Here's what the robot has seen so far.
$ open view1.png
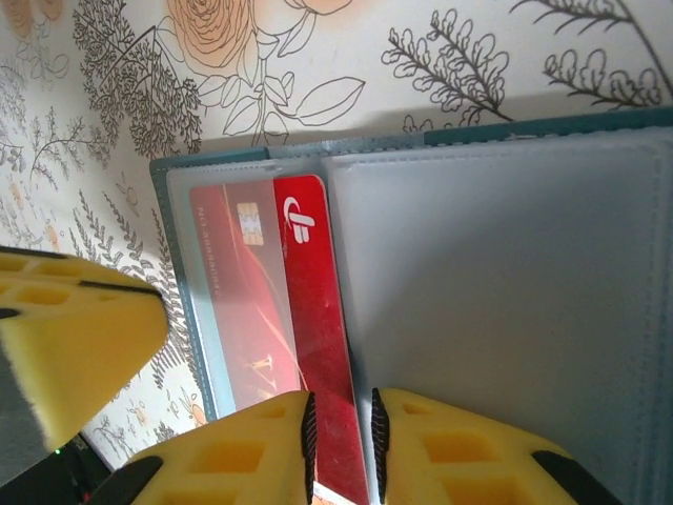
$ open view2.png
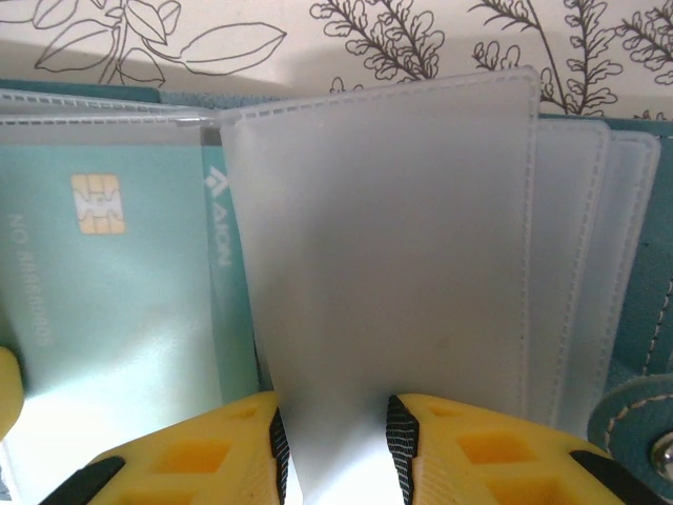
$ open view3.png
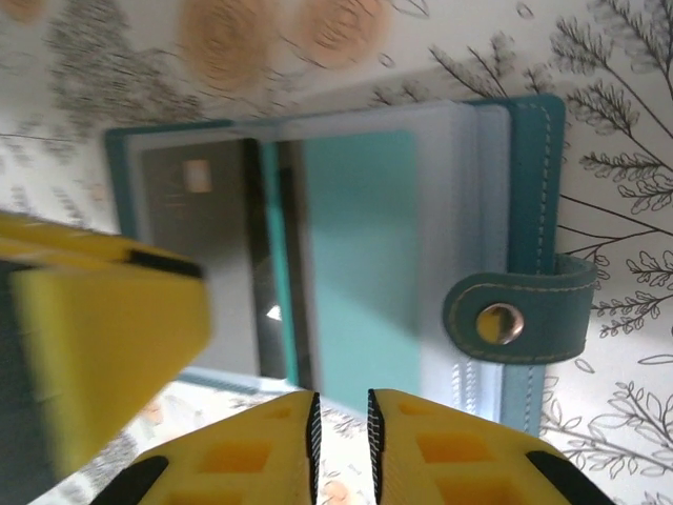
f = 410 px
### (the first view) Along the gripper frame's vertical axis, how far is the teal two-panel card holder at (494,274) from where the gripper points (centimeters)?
3.9 centimetres up

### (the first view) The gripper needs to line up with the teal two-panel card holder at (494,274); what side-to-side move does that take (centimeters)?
2.5 centimetres to the right

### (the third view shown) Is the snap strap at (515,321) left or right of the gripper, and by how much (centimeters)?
3.8 centimetres to the right

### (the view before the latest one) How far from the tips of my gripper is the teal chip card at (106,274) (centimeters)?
~5.8 centimetres

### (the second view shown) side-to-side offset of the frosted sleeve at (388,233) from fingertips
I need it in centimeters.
0.7 centimetres to the right

